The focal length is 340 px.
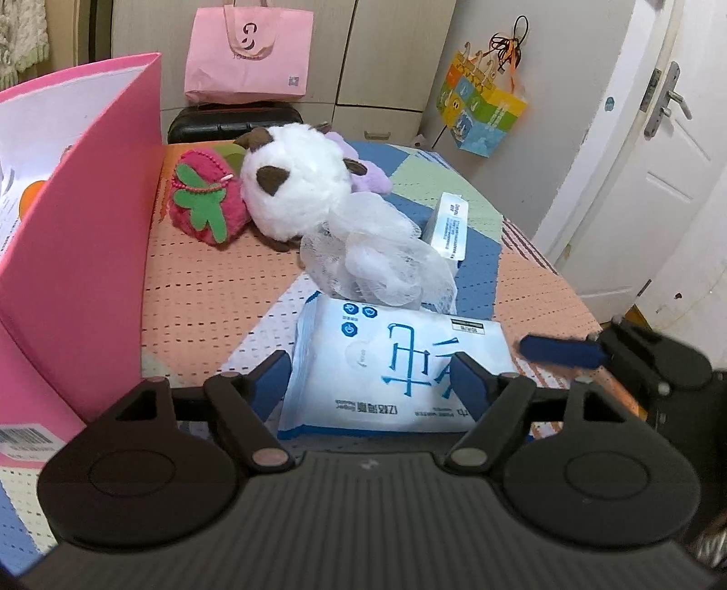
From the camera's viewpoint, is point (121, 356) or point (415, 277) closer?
point (121, 356)

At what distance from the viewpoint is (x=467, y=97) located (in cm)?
77.5

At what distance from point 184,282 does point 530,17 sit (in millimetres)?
995

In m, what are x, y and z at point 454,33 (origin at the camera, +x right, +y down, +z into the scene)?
(0.303, -0.859, 0.923)

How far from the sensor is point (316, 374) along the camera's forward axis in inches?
5.63

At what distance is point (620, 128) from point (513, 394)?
82.2cm

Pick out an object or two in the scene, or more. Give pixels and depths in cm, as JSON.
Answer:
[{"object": "pink box", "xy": [82, 253], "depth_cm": 8.3}]

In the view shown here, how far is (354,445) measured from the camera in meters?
0.141

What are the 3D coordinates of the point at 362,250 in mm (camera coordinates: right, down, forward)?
(-2, -15, 174)

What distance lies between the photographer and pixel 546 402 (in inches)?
3.43

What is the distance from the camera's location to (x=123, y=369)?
0.372 feet

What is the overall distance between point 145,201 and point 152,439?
198mm

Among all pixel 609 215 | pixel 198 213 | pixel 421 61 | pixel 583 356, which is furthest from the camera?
pixel 421 61

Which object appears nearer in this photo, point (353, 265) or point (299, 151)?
point (353, 265)

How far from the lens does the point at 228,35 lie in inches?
25.05

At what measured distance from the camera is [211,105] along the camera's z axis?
2.459ft

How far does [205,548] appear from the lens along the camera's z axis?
0.033 m

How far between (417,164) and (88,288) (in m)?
0.368
